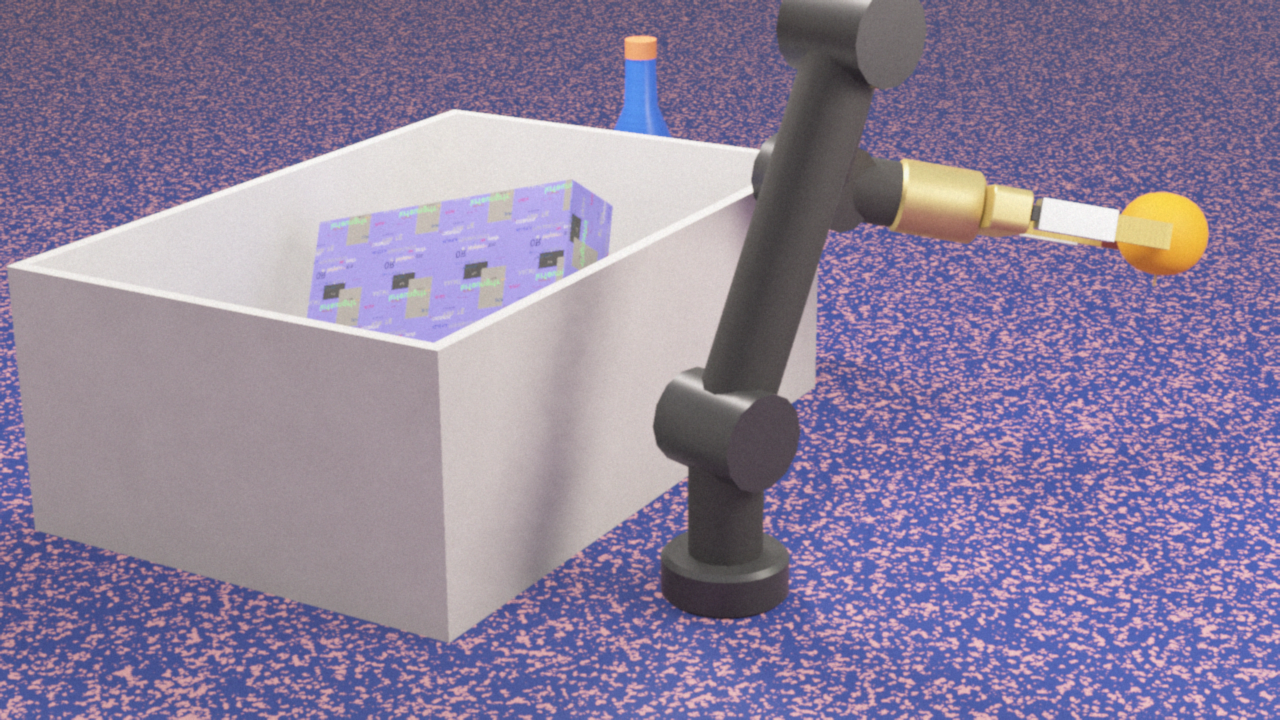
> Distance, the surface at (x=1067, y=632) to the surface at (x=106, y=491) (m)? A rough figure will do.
0.7
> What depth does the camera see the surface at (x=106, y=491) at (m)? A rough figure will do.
1.7
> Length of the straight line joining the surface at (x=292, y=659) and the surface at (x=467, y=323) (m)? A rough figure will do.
0.4
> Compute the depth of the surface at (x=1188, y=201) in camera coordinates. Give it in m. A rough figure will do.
1.8
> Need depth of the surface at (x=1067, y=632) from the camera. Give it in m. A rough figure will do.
1.5
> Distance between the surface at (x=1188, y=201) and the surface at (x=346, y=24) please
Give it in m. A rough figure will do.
2.2
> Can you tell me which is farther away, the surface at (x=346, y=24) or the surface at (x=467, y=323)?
surface at (x=346, y=24)
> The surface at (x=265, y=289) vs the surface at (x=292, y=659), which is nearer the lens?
surface at (x=292, y=659)
